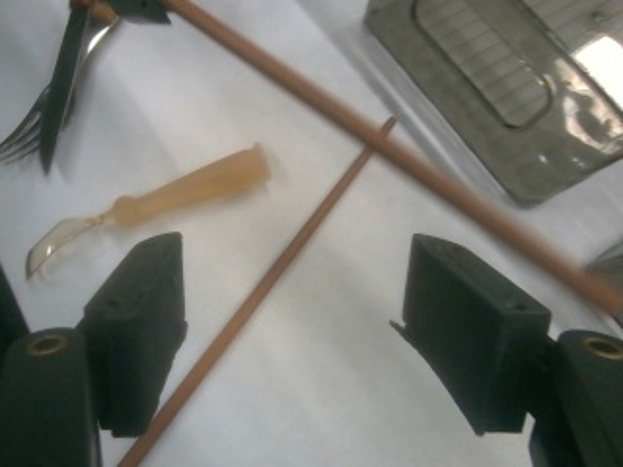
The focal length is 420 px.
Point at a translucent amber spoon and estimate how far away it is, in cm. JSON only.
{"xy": [166, 199], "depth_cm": 20.8}
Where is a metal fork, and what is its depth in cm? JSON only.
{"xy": [34, 125], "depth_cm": 22.9}
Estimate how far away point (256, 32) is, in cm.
25.5
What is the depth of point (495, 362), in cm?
7.0
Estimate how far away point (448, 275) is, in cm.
8.3
